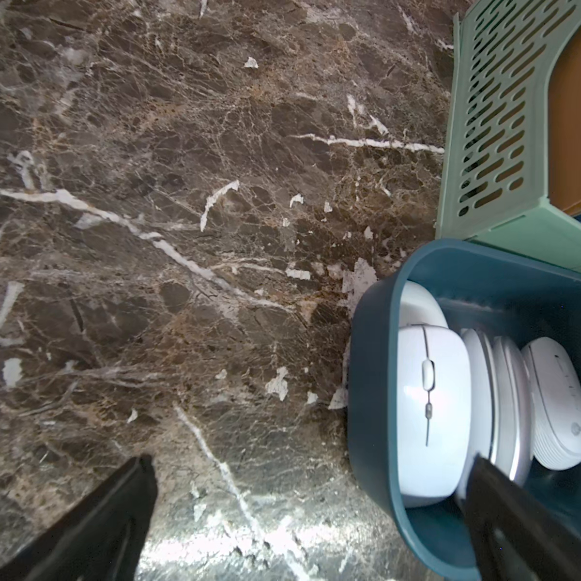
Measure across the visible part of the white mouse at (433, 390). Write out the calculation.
Physical span ≈ 10.1 cm
Opposite edges: (433, 326), (433, 503)
Span in pixels = 503 - 326 = 177 px
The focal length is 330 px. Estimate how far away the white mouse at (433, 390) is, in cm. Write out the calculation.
Distance = focal length × physical span / span in pixels = 330 × 10.1 / 177 = 18.8 cm
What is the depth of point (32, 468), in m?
0.153
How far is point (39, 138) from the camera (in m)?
0.180
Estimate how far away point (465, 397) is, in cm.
18.6
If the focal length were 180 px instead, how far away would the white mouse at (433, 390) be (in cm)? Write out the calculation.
Distance = focal length × physical span / span in pixels = 180 × 10.1 / 177 = 10.3 cm
